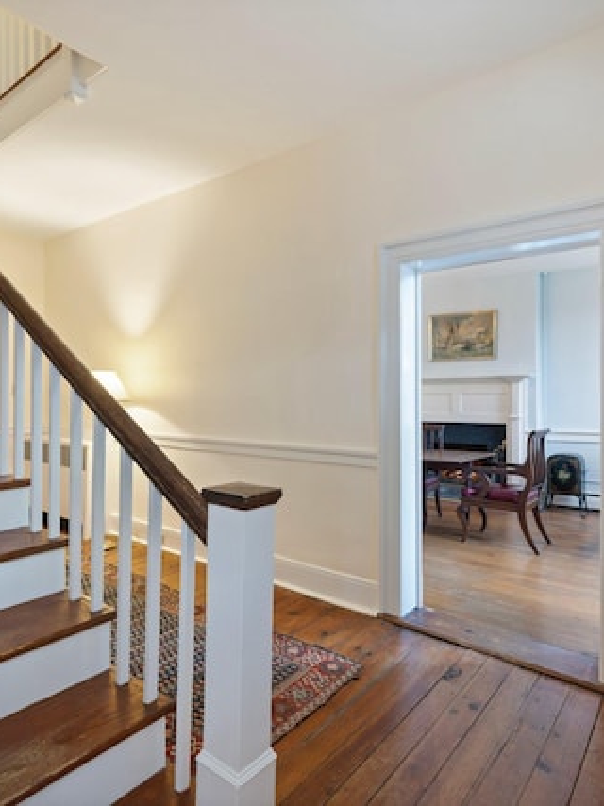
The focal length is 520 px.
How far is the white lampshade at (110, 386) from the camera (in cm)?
400.0
